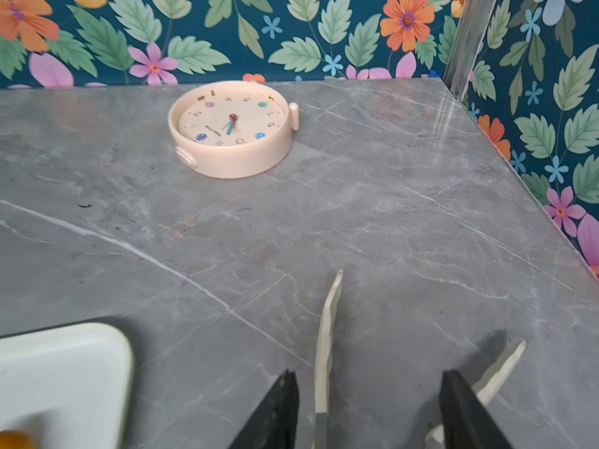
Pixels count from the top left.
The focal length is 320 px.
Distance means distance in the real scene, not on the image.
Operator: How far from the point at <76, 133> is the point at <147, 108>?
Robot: Around 0.076 m.
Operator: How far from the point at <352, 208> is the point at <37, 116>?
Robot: Around 0.380 m.
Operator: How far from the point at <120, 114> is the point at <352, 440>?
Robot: Around 0.419 m.
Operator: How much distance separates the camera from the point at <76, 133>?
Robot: Around 0.409 m.
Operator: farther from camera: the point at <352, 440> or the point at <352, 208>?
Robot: The point at <352, 208>.
